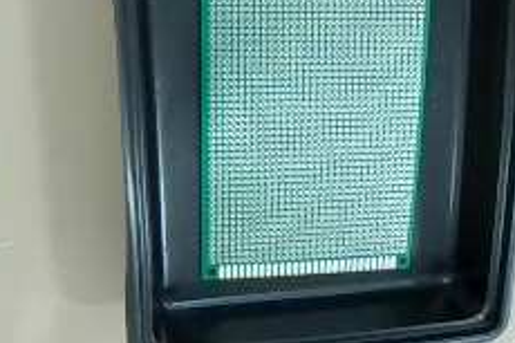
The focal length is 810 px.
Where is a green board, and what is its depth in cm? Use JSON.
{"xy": [314, 30], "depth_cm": 26.4}
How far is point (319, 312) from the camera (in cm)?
29.0
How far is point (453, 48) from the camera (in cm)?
26.7
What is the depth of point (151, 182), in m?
0.259
